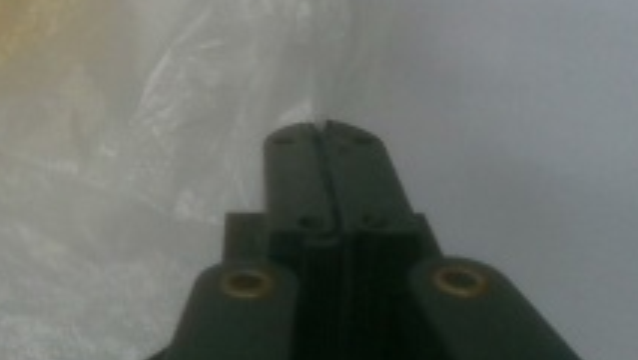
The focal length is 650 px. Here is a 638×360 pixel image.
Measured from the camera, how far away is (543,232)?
155 millimetres

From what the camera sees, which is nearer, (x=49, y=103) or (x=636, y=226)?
(x=636, y=226)

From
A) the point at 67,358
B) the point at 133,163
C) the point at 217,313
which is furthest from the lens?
the point at 133,163

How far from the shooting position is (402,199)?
8.9 cm

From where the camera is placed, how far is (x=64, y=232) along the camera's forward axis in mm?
163

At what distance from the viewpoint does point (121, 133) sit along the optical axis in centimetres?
17.2

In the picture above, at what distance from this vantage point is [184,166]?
0.548 feet

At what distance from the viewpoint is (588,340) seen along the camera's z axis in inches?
5.71

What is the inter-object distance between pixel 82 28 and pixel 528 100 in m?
0.126

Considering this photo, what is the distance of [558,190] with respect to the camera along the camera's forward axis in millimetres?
158

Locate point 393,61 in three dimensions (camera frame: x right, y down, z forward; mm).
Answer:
(20, -32, 175)

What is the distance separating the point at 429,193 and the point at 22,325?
10.2 centimetres

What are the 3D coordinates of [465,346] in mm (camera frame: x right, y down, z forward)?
(13, 15, 64)

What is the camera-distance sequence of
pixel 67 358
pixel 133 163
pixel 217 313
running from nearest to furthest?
pixel 217 313 → pixel 67 358 → pixel 133 163

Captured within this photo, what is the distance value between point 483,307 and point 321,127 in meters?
0.063

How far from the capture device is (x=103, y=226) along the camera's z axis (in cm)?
16.2

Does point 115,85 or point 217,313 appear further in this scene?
point 115,85

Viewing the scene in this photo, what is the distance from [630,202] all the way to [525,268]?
0.029m

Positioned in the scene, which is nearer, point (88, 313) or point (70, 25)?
point (88, 313)

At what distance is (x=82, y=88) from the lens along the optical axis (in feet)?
0.582

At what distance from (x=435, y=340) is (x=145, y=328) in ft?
0.315

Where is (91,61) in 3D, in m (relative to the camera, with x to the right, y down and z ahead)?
(-0.066, -0.034, 0.181)

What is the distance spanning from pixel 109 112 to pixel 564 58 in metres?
0.121
